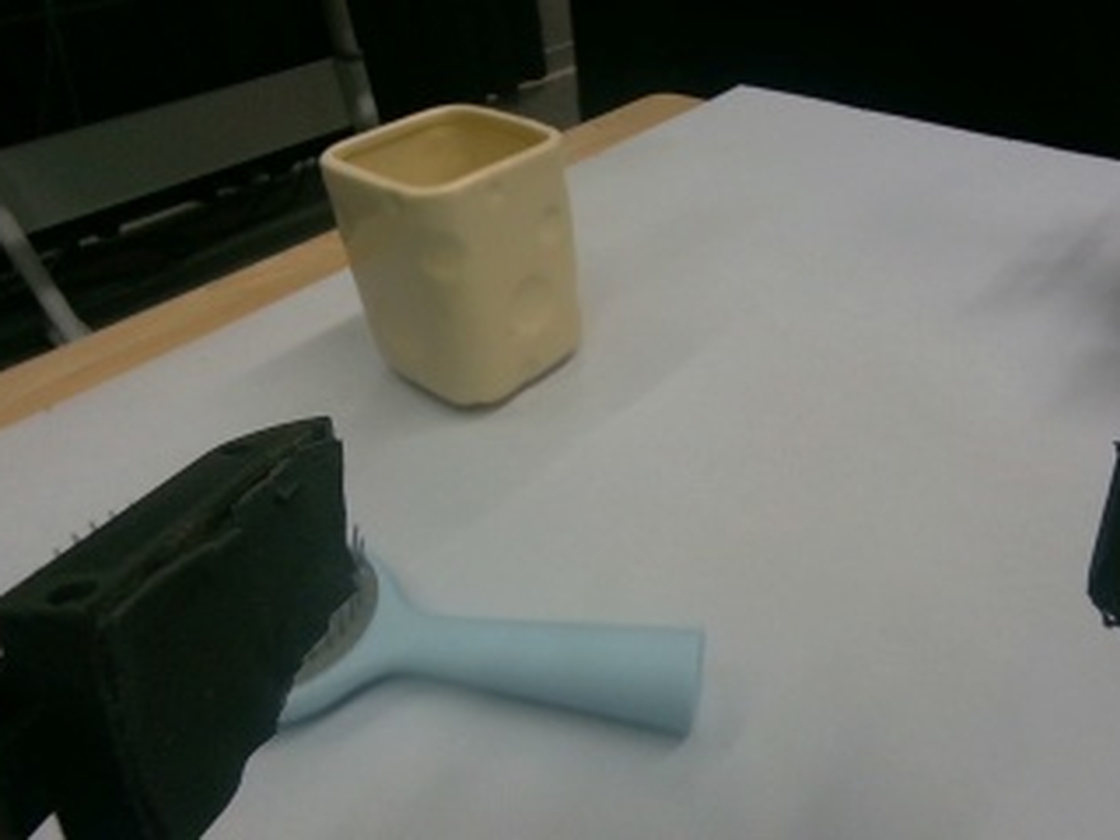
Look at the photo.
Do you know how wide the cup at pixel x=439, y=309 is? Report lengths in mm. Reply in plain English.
Something like 99 millimetres.
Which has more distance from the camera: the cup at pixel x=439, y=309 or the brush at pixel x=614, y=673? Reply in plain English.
Probably the cup.
